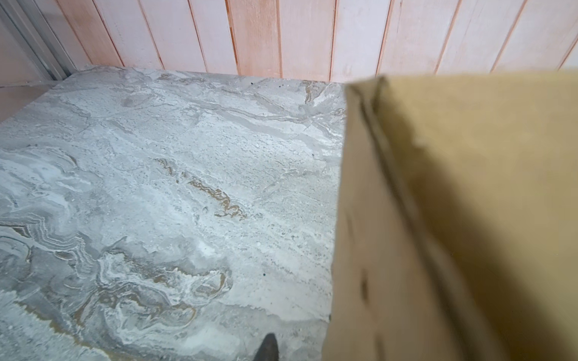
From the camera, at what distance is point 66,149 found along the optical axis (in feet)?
0.97

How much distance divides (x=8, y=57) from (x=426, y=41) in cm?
55.9

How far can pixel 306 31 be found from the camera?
1.139 ft

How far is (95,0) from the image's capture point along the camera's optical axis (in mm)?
382

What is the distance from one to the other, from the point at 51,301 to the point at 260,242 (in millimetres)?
144

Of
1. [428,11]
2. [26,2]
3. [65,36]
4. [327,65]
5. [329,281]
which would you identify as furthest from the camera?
[65,36]

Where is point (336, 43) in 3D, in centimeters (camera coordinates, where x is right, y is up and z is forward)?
(6.5, 16.9, 34.7)

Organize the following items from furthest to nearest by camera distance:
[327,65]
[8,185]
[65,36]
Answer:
[65,36] > [327,65] > [8,185]

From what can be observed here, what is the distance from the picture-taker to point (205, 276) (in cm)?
18.7

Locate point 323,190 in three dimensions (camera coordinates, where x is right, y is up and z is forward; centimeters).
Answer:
(3.3, -1.0, 23.6)

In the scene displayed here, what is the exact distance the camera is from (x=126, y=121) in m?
0.33

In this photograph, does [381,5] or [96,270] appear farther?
[381,5]

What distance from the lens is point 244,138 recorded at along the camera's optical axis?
0.29 metres

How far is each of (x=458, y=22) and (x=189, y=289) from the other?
1.279 feet

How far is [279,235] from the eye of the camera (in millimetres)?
206

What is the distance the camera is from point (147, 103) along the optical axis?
0.35m

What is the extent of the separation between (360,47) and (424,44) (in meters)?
0.08

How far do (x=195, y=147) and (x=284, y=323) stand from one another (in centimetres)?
19.7

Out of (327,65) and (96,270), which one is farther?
(327,65)

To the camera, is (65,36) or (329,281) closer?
(329,281)

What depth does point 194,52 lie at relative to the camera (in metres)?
0.40

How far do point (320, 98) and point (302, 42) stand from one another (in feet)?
0.25

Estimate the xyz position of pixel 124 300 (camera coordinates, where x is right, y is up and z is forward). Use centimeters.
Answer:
(-11.2, -7.8, 18.0)
